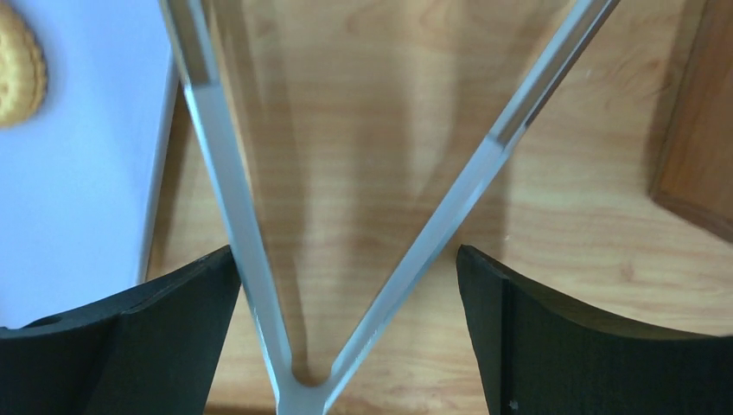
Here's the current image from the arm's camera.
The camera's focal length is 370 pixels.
What's the range from the camera to the surface at <515, 245>, in centimetres?
=> 14.8 cm
I want to know how far the surface at <297, 146> is from the camera. Measure in centimetres.
=> 13.8 cm
What's the distance from my viewpoint to the surface at <356, 29>, in centimetres?
=> 12.3 cm
Does the surface at <468, 281> sit beyond the 20 cm mark from the camera?
=> no
In three-dimensional space, how far apart are the surface at <417, 66> and the surface at <468, 281>, in centimetres?
=> 7.8 cm
In terms of distance from the camera, does the surface at <387, 265> exceed the surface at <417, 66>?
=> yes
Depth reading at the surface at <248, 165>, in centimetres?
=> 14.2 cm
